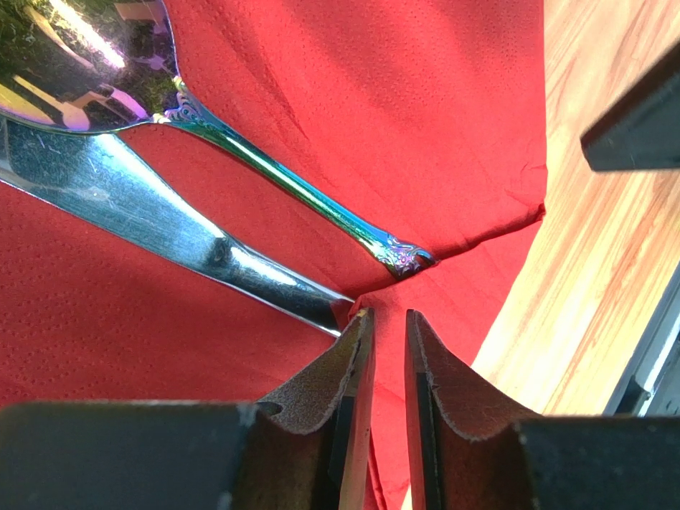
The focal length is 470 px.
how much further forward from the fingertips to the napkin seen at (379, 97)
Use centimetres. Just the number.
Answer: 5.0
tool tip to the knife seen at (142, 215), distance please
Use centimetres. Just the number.
Answer: 7.7
Along the approach vector, what's the offset from the TCP to the shiny spoon seen at (282, 183)? Use centimetres. Just the number.
Answer: 2.1
Please say if the shiny spoon seen at (282, 183) is on the left or right of the tool.
Answer: left
Looking at the image, how far left or right of the fingertips is the napkin seen at (379, 97)? Use centimetres. Just the number. Use signs: + is right.
Answer: -0.4
